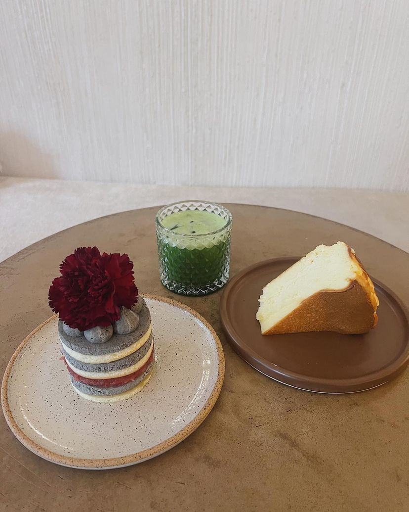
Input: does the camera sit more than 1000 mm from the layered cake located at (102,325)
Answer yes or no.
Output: no
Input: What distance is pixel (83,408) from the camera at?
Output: 543 mm
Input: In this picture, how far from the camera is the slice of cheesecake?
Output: 604 mm
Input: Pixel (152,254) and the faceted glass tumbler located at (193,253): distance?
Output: 112 mm
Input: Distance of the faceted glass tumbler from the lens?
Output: 668 mm
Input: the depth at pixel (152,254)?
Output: 768 mm
